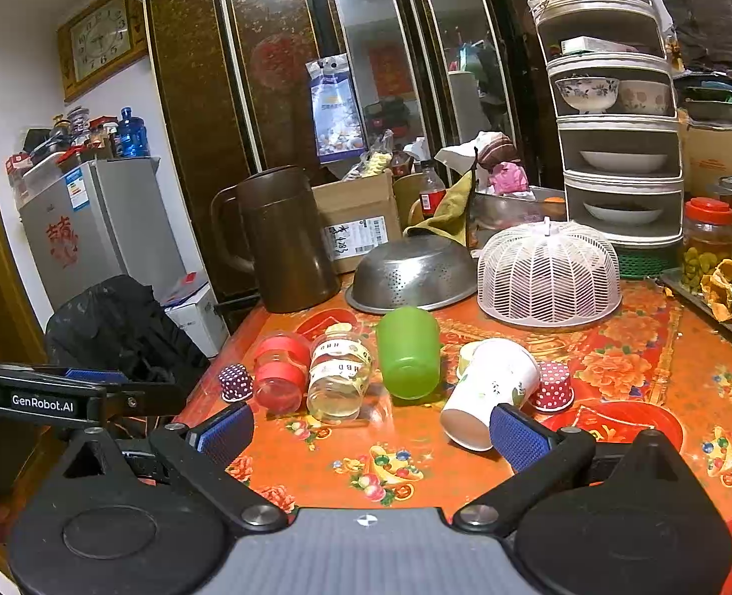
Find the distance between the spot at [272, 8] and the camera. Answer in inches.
38.5 in
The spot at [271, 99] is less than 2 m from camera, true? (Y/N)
Y
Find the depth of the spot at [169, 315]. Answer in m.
1.267 m
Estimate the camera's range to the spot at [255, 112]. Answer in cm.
113.0 cm
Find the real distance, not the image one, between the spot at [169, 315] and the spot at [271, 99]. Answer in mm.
865 mm
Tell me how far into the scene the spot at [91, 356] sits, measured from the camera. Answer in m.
0.947 m
